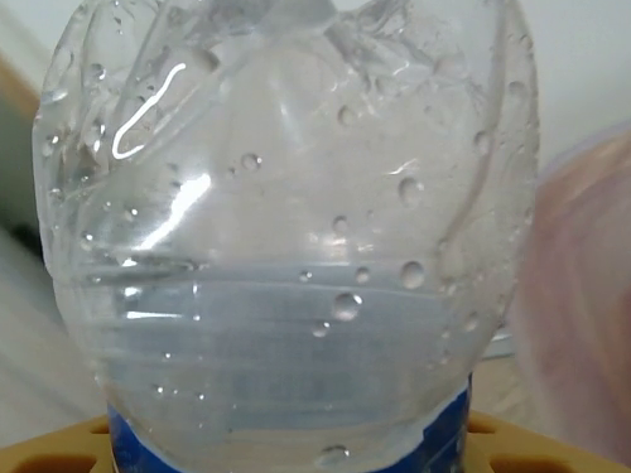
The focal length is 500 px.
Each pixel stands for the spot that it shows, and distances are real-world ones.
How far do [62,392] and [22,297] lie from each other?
0.562 feet

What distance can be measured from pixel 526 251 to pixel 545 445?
0.21 m

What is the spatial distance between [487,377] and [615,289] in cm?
28.5

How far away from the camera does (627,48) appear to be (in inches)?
17.10

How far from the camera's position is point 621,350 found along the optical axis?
0.34m

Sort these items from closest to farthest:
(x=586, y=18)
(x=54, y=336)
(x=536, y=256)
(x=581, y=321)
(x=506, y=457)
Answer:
1. (x=506, y=457)
2. (x=536, y=256)
3. (x=581, y=321)
4. (x=586, y=18)
5. (x=54, y=336)

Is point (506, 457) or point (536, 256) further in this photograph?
point (536, 256)

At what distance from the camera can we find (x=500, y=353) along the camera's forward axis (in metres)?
0.59

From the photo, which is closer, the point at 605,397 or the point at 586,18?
the point at 605,397

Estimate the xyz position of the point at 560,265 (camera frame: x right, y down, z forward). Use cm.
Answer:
(14.5, 1.7, 30.0)

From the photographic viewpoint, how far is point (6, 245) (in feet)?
2.52

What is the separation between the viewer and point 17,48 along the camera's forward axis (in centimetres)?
59.4

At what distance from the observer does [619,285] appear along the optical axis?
0.33 metres

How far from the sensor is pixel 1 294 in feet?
2.48

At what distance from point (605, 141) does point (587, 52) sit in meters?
0.20

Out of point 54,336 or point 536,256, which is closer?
point 536,256

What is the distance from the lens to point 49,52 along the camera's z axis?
1.937ft

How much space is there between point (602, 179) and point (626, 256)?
58 millimetres

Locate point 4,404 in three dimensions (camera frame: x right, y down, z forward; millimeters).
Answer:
(-473, 255, 720)

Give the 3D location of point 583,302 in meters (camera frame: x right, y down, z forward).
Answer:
(0.166, 0.041, 0.314)

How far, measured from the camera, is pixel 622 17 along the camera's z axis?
1.377 ft

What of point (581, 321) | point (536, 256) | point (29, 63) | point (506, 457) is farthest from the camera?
point (29, 63)

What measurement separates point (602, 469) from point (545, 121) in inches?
19.16
